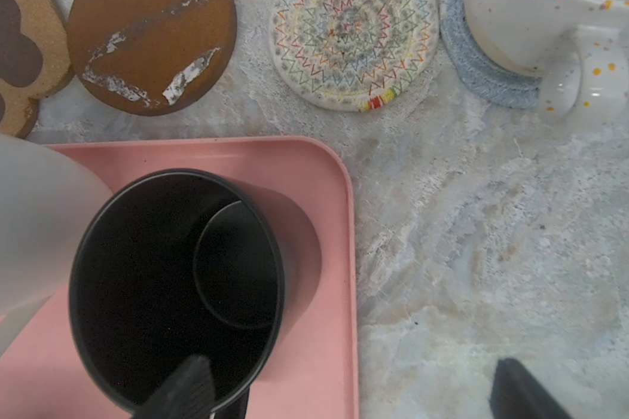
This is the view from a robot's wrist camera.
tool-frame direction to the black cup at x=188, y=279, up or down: down
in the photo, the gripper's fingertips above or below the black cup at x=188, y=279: below
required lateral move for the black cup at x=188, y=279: left
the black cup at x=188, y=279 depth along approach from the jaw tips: 11.2 cm
